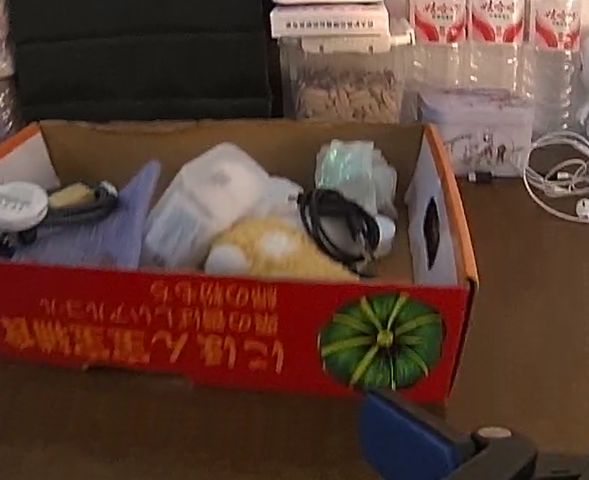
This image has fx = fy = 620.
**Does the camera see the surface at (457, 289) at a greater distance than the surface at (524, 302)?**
No

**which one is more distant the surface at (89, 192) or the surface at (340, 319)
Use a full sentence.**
Looking at the surface at (89, 192) and the surface at (340, 319), the one further back is the surface at (89, 192).

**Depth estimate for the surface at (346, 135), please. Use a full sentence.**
The surface at (346, 135) has a depth from the camera of 473 mm.

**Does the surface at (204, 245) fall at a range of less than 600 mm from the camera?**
Yes

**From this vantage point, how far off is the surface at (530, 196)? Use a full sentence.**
Looking through the camera, the surface at (530, 196) is about 517 mm away.

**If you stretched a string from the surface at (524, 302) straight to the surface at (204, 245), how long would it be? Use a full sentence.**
The distance separating the surface at (524, 302) and the surface at (204, 245) is roughly 206 mm.

